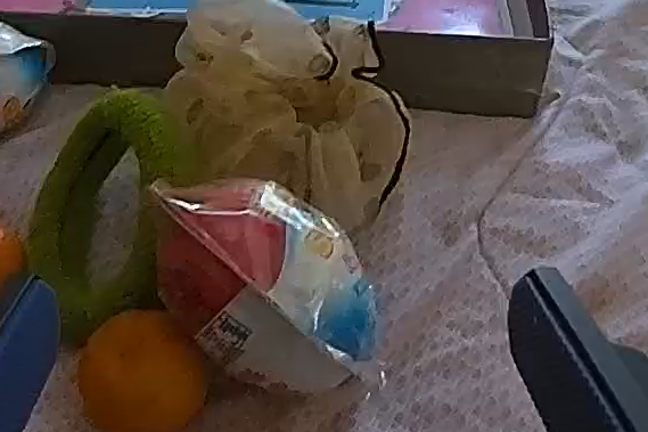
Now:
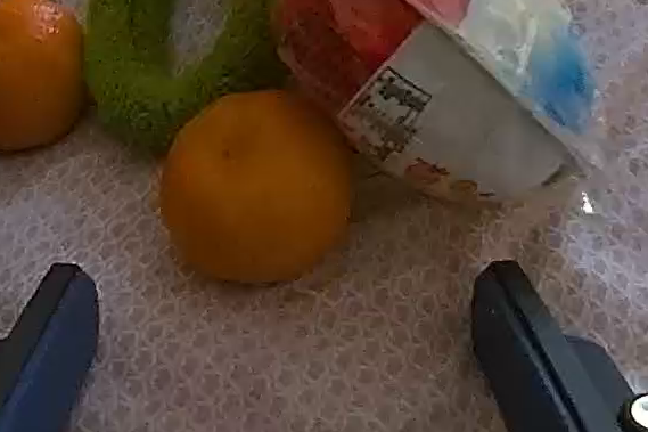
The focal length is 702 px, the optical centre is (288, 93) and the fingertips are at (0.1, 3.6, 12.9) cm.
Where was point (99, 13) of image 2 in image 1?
[37, 236]
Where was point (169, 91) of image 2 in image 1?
[87, 302]
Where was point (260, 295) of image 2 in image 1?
out of view
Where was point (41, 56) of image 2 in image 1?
out of view
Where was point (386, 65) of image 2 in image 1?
[223, 311]
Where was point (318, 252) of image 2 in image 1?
[182, 422]
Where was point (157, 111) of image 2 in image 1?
[79, 315]
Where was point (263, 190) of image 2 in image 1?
[146, 380]
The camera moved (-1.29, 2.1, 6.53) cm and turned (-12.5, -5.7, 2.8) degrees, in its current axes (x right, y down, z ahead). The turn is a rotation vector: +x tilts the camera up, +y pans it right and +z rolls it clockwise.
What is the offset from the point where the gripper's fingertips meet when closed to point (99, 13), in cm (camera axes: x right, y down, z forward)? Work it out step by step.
Same point in image 1: (37, 236)
Lens distortion: too large to triangulate
Depth by eye: about 16.9 cm
Right of the camera: about -4.7 cm
Down from the camera: about -2.0 cm
Offset = (right, down, depth) - fingertips = (-4.7, -2.0, 16.9) - (0.1, 3.6, 12.9) = (-4.8, -5.6, 4.0) cm
Would the fingertips close on that exact spot? no
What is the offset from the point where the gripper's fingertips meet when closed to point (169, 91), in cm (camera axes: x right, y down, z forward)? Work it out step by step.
Same point in image 1: (87, 302)
Lens distortion: too large to triangulate
Depth by eye: about 15.2 cm
Right of the camera = (x - centre x) * depth / focal length = (169 - 288) * 15.2 / 702 = -2.6 cm
Down from the camera = (y - centre y) * depth / focal length = (91 - 93) * 15.2 / 702 = 0.0 cm
Offset = (right, down, depth) - fingertips = (-2.6, 0.0, 15.2) - (0.1, 3.6, 12.9) = (-2.7, -3.6, 2.3) cm
Would the fingertips close on that exact spot? no
